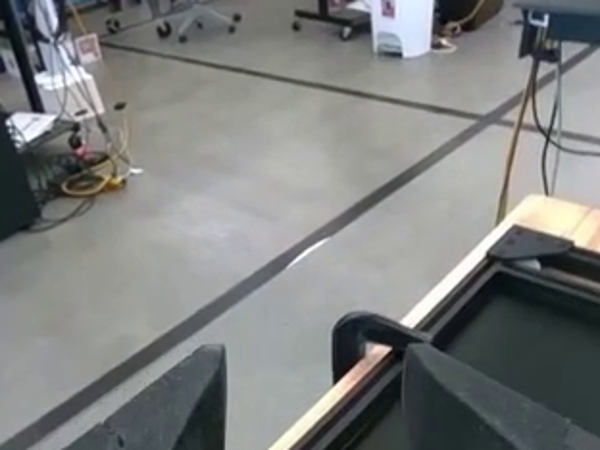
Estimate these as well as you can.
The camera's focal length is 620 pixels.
Estimate the camera's range to the spot at pixel column 302, row 52.
A. 809 cm
B. 416 cm
Answer:
B
Estimate the camera's range to the spot at pixel column 454, row 239.
A. 111 cm
B. 57 cm
C. 216 cm
Answer:
C
Estimate the camera's range to the spot at pixel column 370, row 149.
A. 285 cm
B. 515 cm
Answer:
A
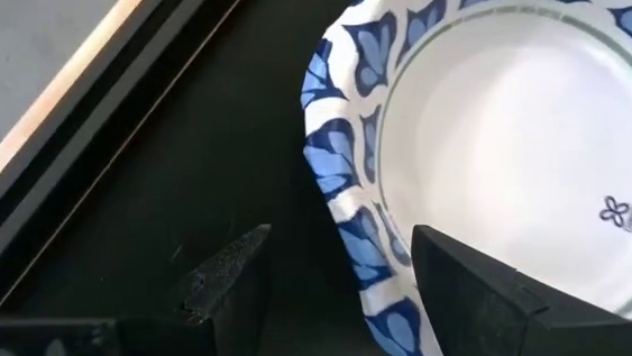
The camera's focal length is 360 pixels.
Estimate the camera's range to the spot at pixel column 211, row 111.
A. 9 cm
B. 6 cm
C. 23 cm
D. 15 cm
Answer:
D
Estimate the camera's range to the spot at pixel column 131, row 154.
A. 4 cm
B. 2 cm
C. 14 cm
D. 7 cm
Answer:
C
Estimate the camera's range to the spot at pixel column 93, row 226.
A. 22 cm
B. 14 cm
Answer:
B
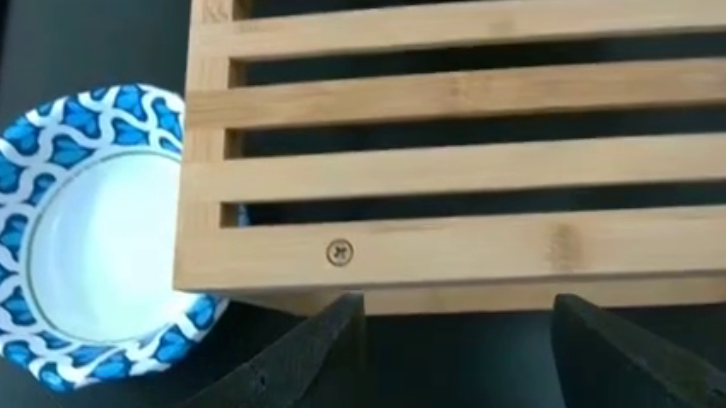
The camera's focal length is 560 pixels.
Estimate the camera's range to the spot at pixel column 585, row 234.
A. 80 cm
B. 37 cm
C. 8 cm
D. 17 cm
Answer:
D
Estimate the camera's range to the spot at pixel column 108, row 99.
A. 36 cm
B. 17 cm
Answer:
A
Estimate the camera's range to the spot at pixel column 229, row 347.
A. 21 cm
B. 35 cm
Answer:
B
